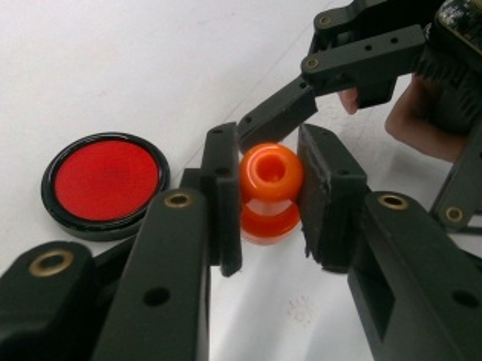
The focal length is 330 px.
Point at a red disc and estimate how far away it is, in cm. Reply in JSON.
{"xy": [107, 173], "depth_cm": 18.8}
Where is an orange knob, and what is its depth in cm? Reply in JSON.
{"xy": [270, 164], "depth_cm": 10.6}
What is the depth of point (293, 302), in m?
0.174
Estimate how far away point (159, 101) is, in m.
0.244
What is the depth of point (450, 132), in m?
0.175
